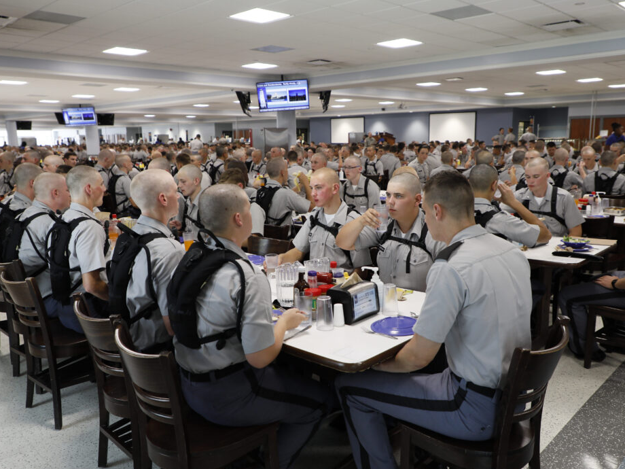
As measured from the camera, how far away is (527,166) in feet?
13.8

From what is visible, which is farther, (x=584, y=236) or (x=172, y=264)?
(x=584, y=236)

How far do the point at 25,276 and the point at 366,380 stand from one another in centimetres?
229

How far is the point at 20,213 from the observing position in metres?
3.49

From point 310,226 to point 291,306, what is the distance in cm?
105

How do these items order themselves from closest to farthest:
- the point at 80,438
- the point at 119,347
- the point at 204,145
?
the point at 119,347
the point at 80,438
the point at 204,145

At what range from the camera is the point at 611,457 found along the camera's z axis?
96.0 inches

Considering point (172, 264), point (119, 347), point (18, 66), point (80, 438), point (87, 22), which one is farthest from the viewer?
point (18, 66)

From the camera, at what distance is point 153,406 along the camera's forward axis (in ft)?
6.28

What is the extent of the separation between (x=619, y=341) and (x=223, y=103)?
1735 centimetres

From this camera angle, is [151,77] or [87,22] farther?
[151,77]

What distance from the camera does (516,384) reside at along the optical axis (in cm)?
162

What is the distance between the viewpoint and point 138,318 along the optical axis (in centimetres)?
236

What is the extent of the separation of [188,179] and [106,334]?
112 inches

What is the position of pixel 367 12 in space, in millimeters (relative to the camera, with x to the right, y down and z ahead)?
(673, -2724, 6026)

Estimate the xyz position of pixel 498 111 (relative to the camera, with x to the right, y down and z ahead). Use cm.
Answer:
(803, -533, 2108)

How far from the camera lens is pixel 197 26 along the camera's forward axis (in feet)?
21.8

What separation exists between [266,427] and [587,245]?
9.65ft

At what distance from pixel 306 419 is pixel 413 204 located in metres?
1.45

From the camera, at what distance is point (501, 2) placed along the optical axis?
5.63 metres

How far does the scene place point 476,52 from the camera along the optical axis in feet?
29.1

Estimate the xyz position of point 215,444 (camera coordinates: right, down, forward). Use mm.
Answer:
(-356, 766, 1809)

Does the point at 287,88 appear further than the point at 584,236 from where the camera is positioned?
Yes
